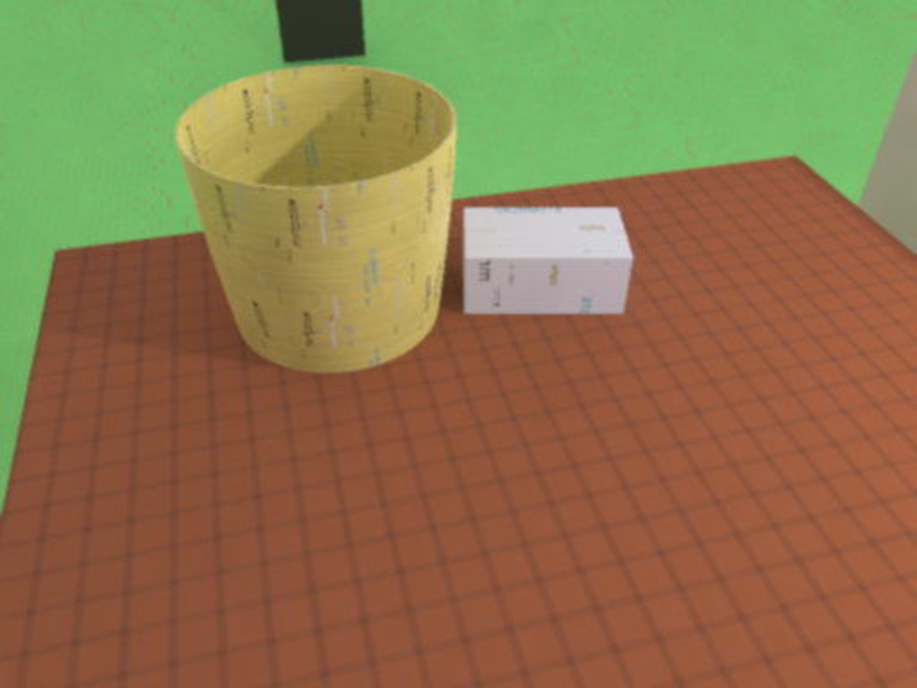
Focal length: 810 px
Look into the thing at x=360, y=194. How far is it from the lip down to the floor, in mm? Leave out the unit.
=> 175
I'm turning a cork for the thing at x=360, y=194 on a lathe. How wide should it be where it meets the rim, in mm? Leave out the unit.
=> 208
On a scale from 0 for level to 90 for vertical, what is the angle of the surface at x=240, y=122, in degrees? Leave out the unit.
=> 87
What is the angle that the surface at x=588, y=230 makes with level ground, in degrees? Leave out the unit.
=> 0
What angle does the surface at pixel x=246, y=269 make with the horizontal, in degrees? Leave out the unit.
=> 85
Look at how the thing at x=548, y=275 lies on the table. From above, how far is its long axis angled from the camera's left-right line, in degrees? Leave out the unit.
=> 1
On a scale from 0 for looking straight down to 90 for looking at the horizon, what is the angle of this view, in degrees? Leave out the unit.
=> 49
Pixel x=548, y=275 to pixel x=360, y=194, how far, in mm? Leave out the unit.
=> 213
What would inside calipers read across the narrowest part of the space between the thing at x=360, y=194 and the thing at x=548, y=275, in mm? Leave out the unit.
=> 17
